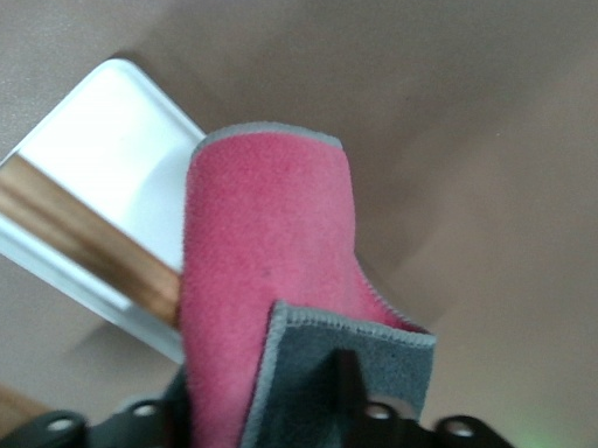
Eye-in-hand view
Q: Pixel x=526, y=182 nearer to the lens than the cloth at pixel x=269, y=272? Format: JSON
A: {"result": false}
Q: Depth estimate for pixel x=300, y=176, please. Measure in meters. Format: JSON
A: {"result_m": 0.159}
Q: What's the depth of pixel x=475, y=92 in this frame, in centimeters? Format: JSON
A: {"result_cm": 23.8}
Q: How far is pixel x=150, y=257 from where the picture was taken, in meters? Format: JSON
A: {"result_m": 0.223}
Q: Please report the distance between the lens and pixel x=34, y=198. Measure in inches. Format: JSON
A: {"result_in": 7.7}
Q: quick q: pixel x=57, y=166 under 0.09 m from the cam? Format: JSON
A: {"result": false}
